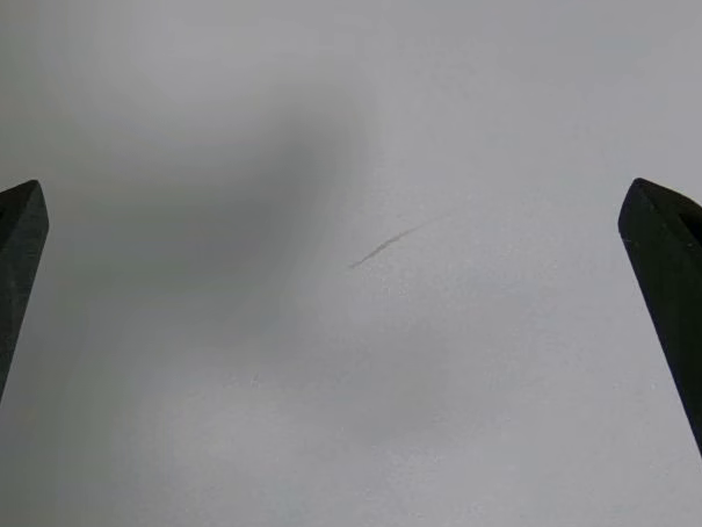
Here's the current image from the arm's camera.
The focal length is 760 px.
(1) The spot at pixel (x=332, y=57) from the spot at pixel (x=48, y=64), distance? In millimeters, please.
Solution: about 86mm
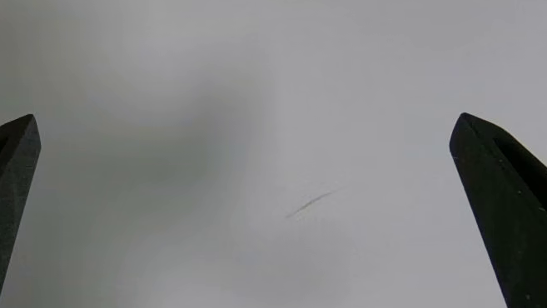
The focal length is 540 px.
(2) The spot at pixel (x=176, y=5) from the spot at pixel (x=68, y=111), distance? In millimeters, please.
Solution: about 73mm
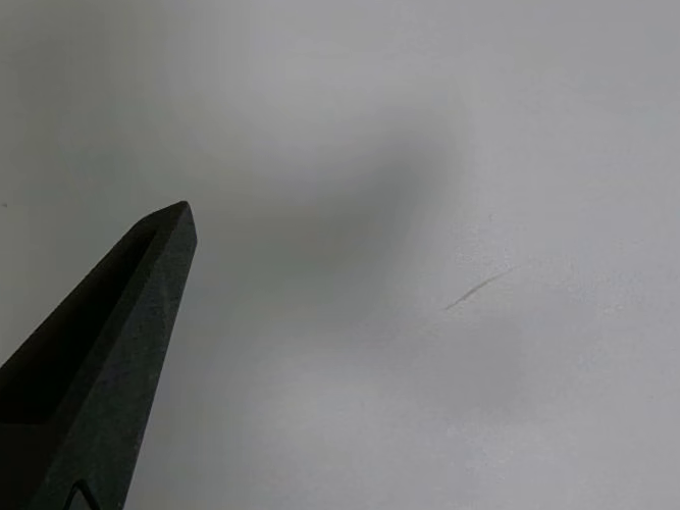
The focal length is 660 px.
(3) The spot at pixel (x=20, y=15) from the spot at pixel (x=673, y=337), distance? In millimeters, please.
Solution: about 255mm
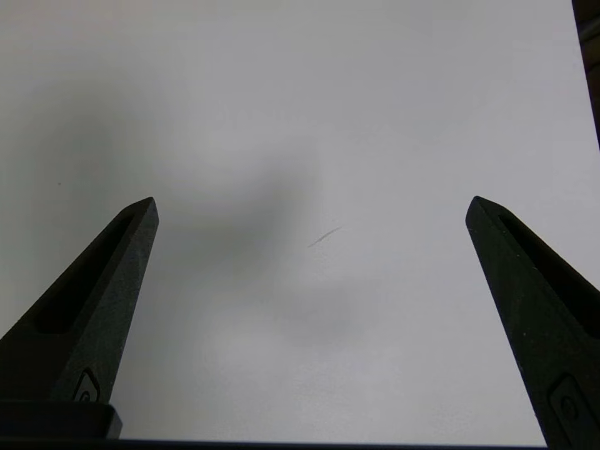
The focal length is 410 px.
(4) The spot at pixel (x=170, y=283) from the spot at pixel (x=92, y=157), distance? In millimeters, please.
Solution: about 87mm
